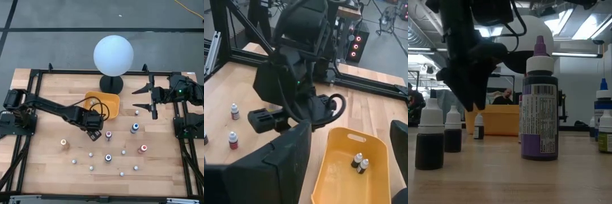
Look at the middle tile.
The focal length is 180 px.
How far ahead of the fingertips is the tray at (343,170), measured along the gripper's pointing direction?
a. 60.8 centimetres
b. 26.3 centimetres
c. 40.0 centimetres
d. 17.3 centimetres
b.
